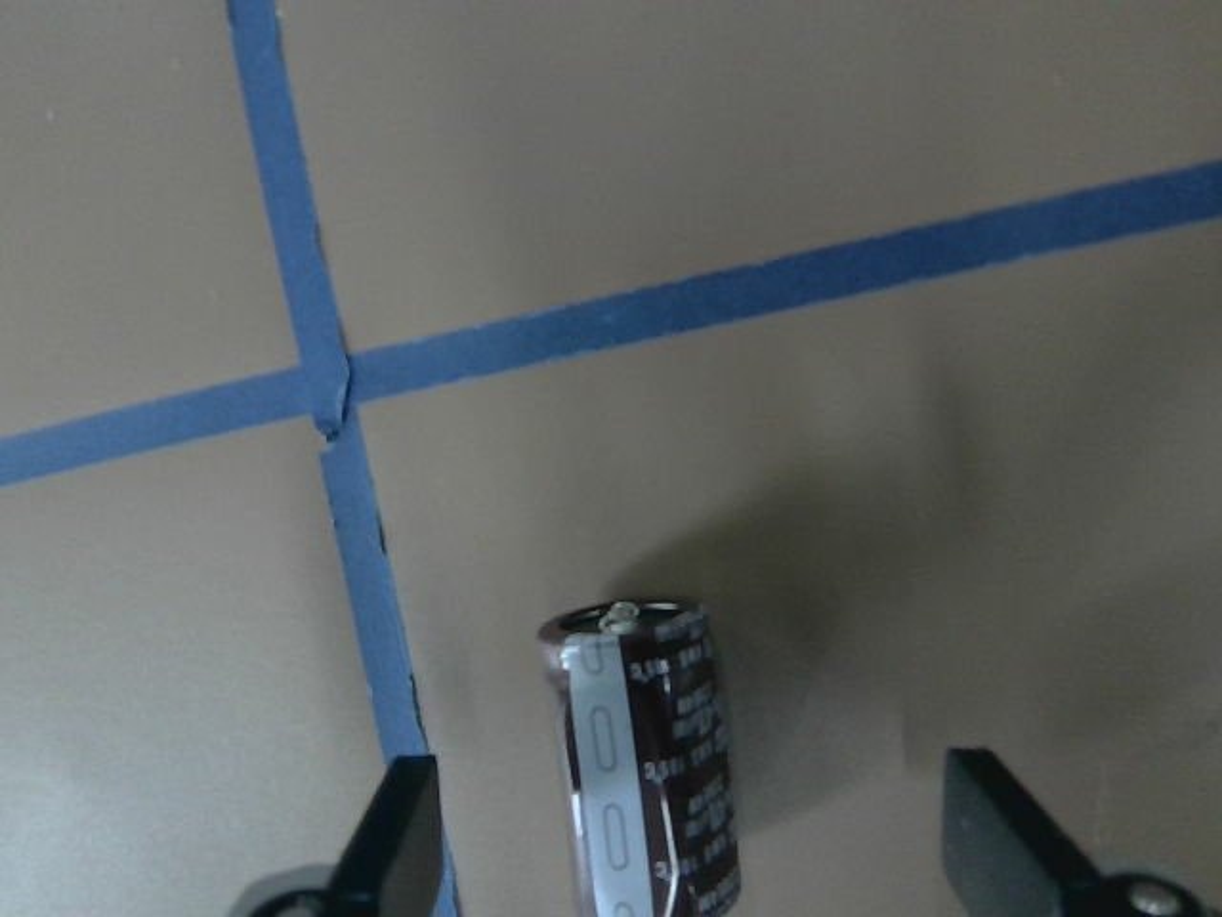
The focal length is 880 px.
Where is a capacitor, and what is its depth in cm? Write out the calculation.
Position in the image: (631, 663)
Edges: (567, 773), (728, 749)
Size in the image = sqrt((728 - 567)^2 + (773 - 749)^2) = 163 px
Physical size ≈ 2.8 cm
Depth = focal length * physical size / size in the image = 880 * 2.8 / 163 = 15.1 cm
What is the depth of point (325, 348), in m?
0.18
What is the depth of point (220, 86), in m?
0.18
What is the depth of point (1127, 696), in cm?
15.9
